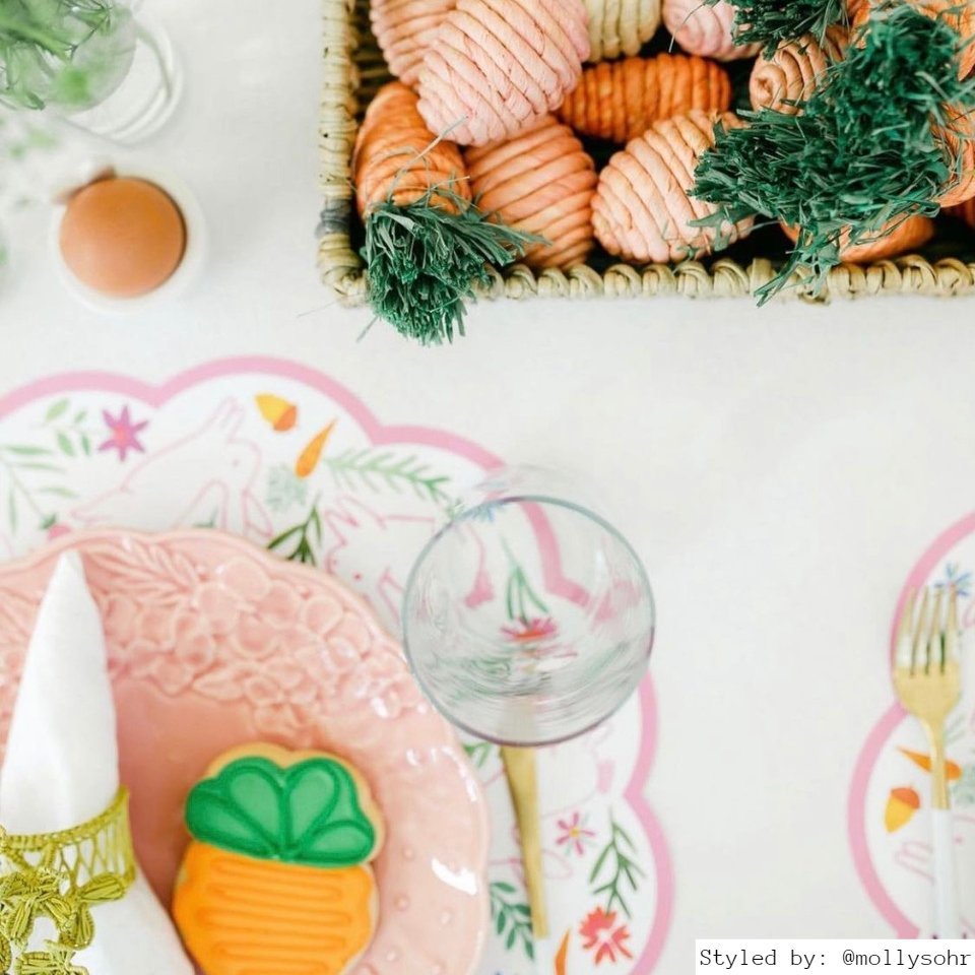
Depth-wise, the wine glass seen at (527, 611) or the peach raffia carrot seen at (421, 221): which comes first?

peach raffia carrot

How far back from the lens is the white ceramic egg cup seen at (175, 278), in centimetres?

60

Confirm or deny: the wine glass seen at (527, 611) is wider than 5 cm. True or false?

true

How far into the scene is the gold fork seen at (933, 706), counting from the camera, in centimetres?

62

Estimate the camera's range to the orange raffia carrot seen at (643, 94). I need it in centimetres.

57

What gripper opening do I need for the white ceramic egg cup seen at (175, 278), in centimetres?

6

